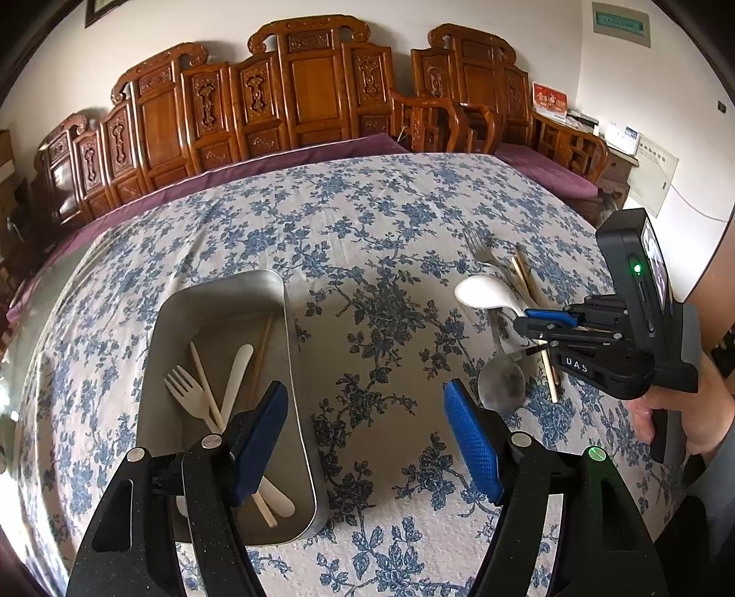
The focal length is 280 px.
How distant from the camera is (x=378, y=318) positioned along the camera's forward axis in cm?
26.5

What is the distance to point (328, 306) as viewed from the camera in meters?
0.276

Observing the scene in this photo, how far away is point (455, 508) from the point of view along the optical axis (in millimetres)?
152

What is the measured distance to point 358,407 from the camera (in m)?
0.207

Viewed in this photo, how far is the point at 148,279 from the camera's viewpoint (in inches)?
12.61

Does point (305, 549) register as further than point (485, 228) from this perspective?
No

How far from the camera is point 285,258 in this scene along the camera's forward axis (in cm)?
33.0

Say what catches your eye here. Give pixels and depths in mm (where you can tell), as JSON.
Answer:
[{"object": "carved wooden bench", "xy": [313, 92], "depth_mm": 907}, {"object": "cream knife", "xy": [239, 368], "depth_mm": 217}, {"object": "metal tray", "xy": [285, 321]}, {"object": "blue-flowered cloth", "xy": [368, 220], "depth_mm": 381}, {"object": "white spoon", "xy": [483, 291], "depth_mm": 255}, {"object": "cream plastic fork", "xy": [184, 391], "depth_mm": 194}]

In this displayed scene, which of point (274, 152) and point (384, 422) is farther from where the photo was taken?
point (274, 152)

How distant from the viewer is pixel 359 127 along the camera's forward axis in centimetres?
104.4

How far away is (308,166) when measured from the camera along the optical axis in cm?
54.4

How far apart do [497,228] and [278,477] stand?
40.5cm

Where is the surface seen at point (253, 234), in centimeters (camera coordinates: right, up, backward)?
(-16.2, 11.1, -37.0)

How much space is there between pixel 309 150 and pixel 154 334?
1.016 metres

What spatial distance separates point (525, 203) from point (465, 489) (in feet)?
1.594

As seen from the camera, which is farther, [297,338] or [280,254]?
[280,254]

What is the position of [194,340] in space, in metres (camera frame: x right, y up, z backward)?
(-0.173, -0.028, -0.245)

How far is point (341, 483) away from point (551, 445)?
6.52 inches
